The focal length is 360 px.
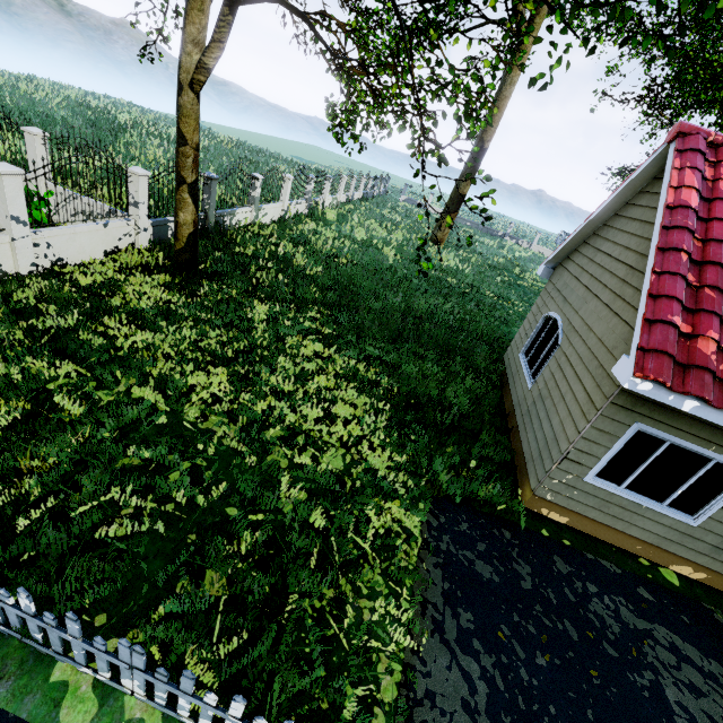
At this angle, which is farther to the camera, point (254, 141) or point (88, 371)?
point (254, 141)

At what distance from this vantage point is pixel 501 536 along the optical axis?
6.12 metres

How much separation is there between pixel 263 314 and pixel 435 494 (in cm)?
630

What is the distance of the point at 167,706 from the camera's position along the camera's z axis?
330 centimetres

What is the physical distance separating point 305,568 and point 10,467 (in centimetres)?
394

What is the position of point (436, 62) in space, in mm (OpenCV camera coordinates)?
(1215, -4833, 5848)

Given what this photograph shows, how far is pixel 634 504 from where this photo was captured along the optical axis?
631 centimetres

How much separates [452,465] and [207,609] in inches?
188

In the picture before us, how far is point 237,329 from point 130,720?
6.75m

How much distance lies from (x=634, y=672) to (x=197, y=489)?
6445 mm

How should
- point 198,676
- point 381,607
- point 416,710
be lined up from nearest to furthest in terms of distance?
point 198,676, point 416,710, point 381,607

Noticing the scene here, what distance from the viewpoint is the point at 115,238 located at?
33.0 feet

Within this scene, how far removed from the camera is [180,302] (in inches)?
348

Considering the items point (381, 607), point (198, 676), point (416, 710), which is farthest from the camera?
point (381, 607)

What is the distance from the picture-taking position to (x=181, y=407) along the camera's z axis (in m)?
6.26

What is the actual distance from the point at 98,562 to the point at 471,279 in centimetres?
1991

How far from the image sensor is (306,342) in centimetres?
898

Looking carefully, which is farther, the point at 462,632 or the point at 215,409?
the point at 215,409

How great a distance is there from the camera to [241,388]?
24.4 ft

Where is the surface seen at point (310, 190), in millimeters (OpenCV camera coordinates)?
(-3030, -10090, 21312)

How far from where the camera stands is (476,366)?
11.0 m

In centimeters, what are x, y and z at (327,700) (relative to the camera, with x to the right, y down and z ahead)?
(-34, 334, 356)

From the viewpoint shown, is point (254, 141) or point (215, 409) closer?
point (215, 409)
